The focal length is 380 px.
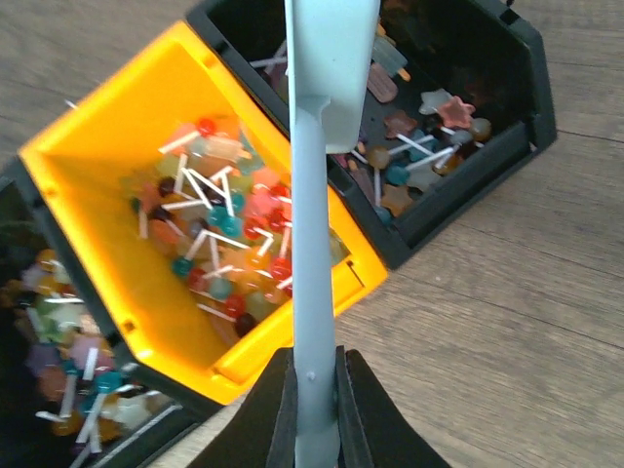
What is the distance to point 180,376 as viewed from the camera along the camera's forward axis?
7.46 inches

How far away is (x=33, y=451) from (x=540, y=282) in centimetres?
32.0

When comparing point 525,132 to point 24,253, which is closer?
point 525,132

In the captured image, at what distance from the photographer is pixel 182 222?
259 millimetres

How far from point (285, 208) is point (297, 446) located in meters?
0.182

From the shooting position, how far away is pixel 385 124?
0.845ft

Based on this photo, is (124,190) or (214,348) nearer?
(214,348)

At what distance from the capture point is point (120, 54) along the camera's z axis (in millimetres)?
313

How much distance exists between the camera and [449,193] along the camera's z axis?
0.206m

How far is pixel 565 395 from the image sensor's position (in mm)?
214

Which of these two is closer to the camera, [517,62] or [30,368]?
[517,62]

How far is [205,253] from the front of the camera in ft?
0.829

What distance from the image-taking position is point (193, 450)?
9.63 inches

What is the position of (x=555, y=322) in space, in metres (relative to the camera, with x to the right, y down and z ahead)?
(0.145, 0.052, 0.222)

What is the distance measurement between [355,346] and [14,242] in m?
0.235

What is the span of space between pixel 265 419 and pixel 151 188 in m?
0.234

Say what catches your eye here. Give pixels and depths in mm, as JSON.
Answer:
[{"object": "yellow bin", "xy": [88, 136], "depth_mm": 221}, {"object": "teal slotted scoop", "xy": [312, 292], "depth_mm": 88}]

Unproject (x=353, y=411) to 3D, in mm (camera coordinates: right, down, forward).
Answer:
(7, 30, 64)
